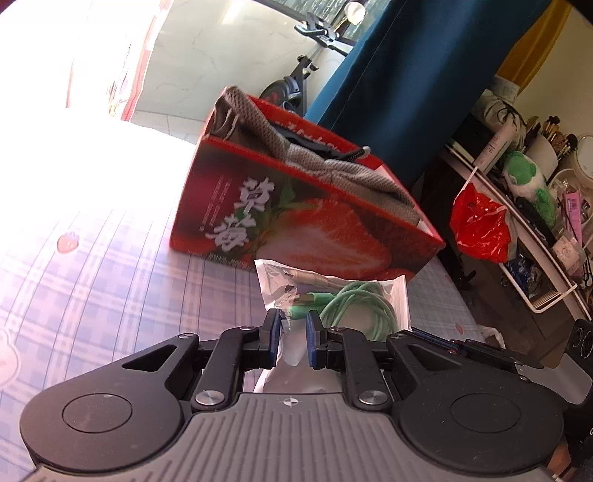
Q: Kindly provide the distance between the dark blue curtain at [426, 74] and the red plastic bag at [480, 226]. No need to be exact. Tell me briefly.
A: Approximately 0.32 m.
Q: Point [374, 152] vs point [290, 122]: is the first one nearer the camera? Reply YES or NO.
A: NO
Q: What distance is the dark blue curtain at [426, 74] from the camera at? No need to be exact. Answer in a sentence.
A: It's roughly 0.41 m from the lens.
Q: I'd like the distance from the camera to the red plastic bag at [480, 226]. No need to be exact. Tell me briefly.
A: Around 0.45 m.
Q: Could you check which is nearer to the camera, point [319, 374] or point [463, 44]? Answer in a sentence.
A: That would be point [319, 374].
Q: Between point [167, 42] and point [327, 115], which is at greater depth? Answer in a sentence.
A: That's point [167, 42].
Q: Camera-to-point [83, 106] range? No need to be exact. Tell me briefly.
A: Maybe 0.48 m.
